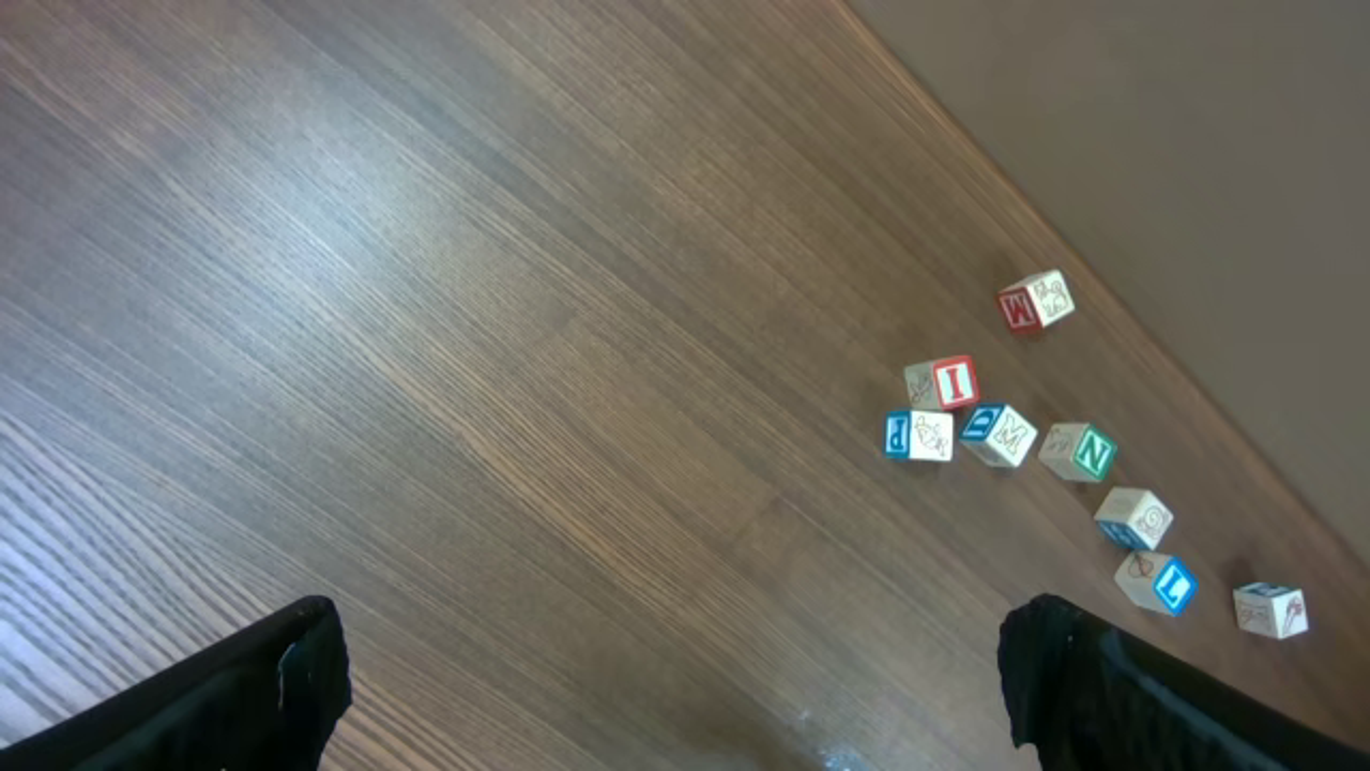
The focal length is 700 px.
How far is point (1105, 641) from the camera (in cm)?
7.8
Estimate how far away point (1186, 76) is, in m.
0.374
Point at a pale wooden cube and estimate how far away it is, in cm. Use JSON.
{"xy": [1272, 611], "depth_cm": 49.7}
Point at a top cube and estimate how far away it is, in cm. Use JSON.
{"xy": [1034, 300], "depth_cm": 45.9}
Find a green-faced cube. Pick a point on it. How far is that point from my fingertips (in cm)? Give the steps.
Where the fingertips would meet: pixel (681, 633), depth ≈ 9.5 cm
Green-faced cube: pixel (1077, 452), depth ≈ 46.0 cm
Forward = object depth - fingertip depth = 46.0 - 9.5 = 36.5 cm
Right of the fingertips ≈ 26.0 cm
Down from the fingertips ≈ 1.0 cm
Straight-line distance = sqrt(forward^2 + right^2 + down^2) = sqrt(36.5^2 + 26.0^2 + 1.0^2) = 44.8 cm
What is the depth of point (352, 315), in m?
0.376
